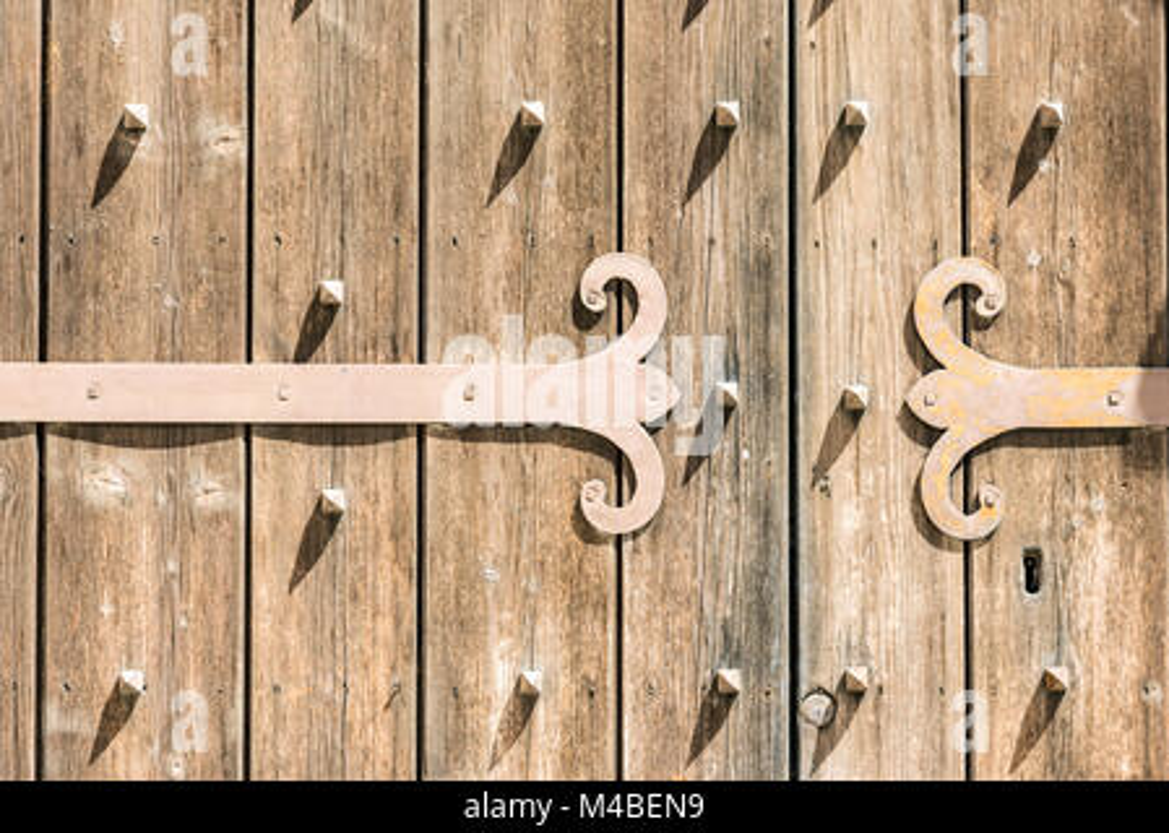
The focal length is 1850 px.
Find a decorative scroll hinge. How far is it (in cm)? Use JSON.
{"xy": [1008, 399], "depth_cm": 143.4}
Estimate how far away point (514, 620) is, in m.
1.432
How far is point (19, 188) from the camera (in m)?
1.427
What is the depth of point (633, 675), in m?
1.434
